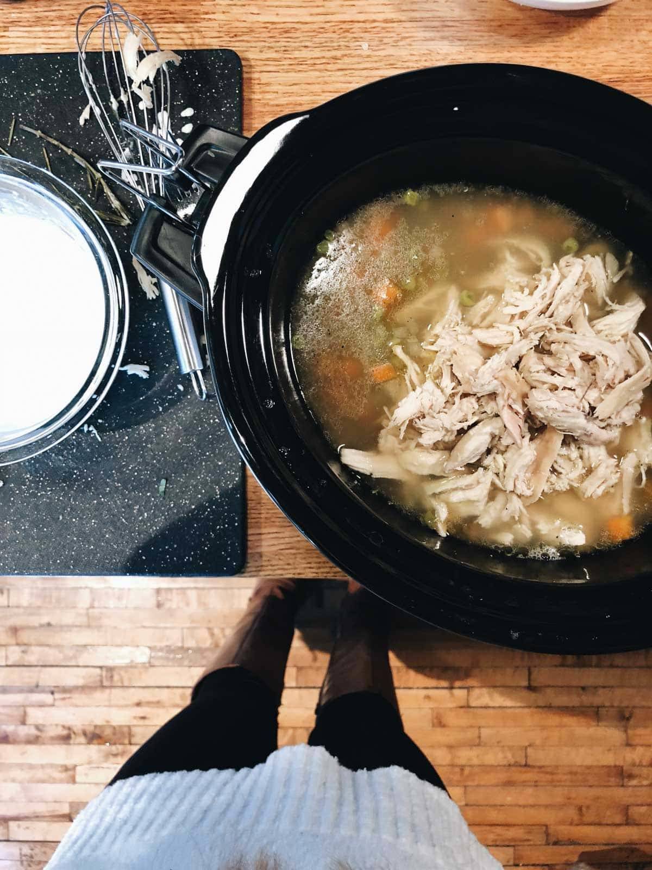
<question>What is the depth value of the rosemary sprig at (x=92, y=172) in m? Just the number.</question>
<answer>0.501</answer>
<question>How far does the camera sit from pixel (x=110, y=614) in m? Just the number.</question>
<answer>0.663</answer>
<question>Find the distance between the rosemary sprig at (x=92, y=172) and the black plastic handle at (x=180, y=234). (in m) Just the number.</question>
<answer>0.102</answer>
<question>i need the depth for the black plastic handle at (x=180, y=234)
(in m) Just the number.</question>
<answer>0.444</answer>
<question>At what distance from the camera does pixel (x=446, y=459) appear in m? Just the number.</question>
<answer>0.483</answer>
